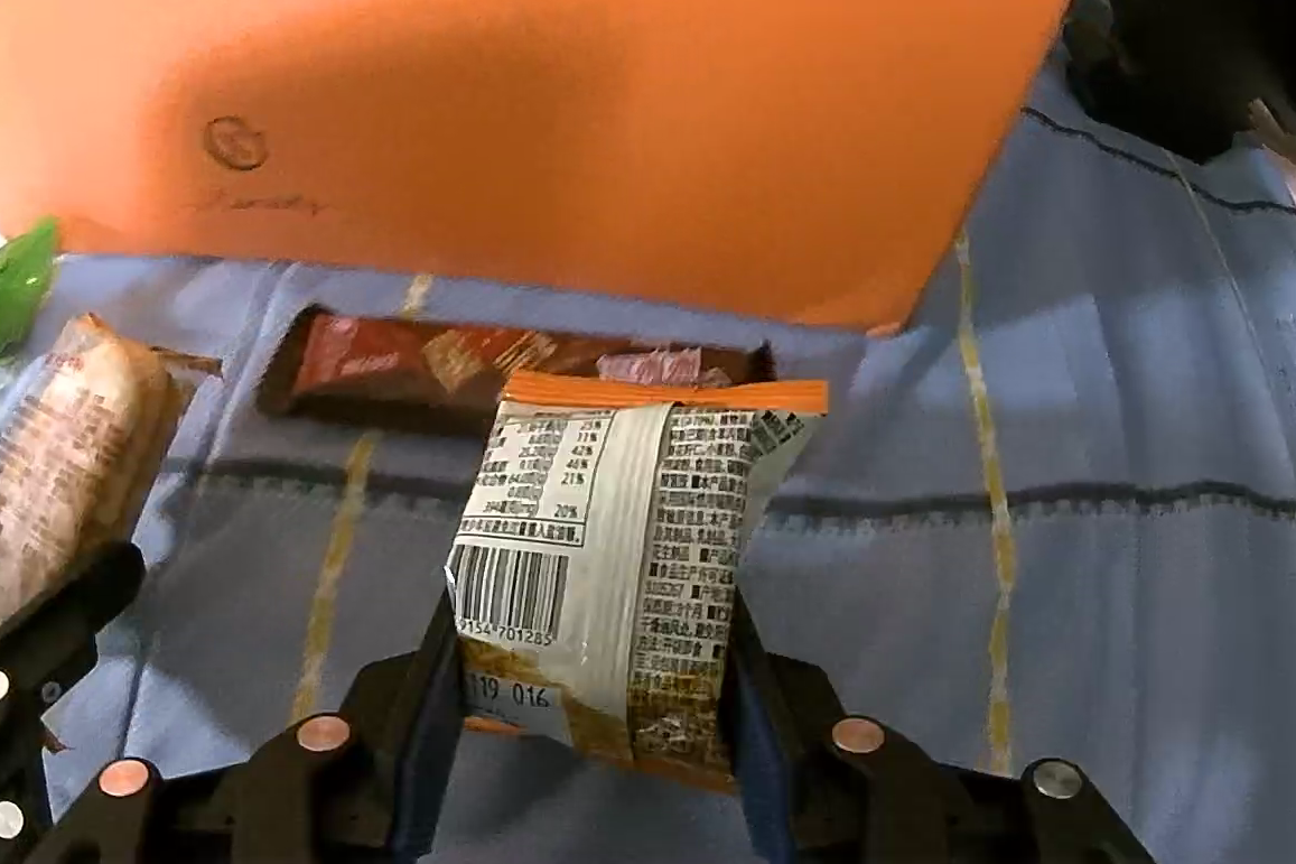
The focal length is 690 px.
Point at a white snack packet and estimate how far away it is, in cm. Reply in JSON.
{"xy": [614, 564], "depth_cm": 10.0}
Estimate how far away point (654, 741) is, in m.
0.093
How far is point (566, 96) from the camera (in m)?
0.124
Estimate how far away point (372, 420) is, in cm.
16.3
